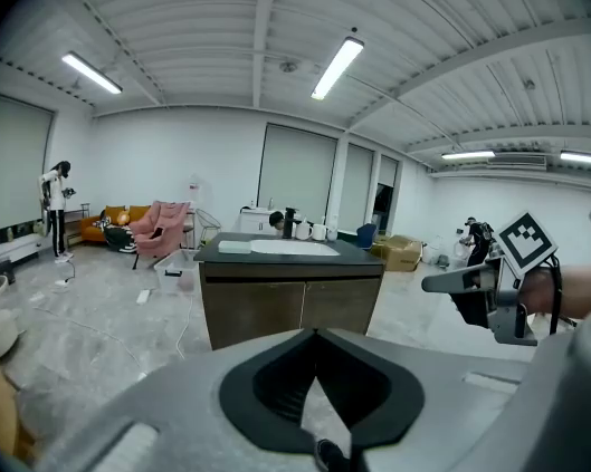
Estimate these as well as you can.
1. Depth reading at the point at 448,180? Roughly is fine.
12 feet
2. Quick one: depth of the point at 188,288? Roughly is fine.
5 feet
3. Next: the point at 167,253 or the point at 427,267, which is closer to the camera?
the point at 167,253
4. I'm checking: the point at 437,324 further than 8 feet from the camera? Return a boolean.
false
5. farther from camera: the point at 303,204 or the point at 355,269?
the point at 303,204
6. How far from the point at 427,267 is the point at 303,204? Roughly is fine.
11 feet
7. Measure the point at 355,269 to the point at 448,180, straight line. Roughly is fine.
18 feet
